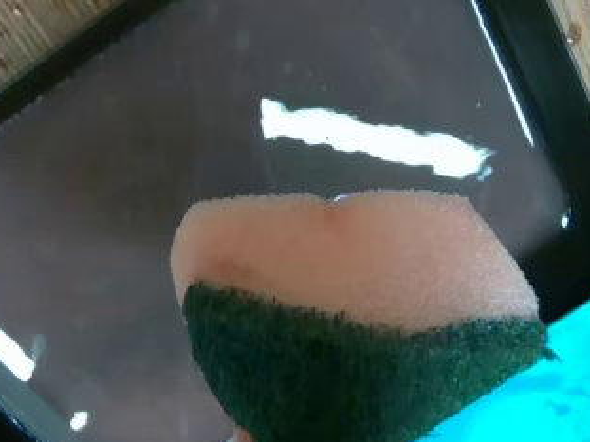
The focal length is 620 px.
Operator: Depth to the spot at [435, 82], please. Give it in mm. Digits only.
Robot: 245
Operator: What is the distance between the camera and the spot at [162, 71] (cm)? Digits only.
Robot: 22.9
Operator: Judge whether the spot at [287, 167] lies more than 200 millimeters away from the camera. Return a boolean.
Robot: True
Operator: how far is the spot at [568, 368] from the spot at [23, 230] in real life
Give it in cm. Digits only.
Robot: 25.8
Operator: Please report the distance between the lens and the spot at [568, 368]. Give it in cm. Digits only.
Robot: 30.0
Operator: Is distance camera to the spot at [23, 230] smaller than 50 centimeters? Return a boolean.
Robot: True
